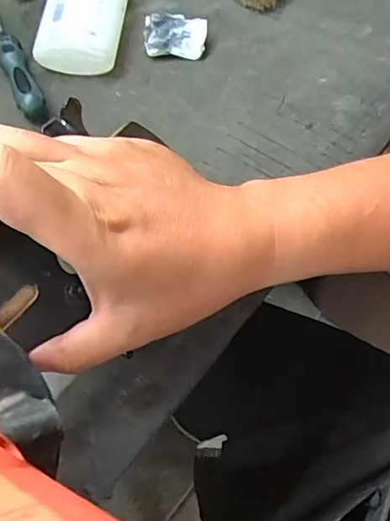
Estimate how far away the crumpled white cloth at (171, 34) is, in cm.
42.5
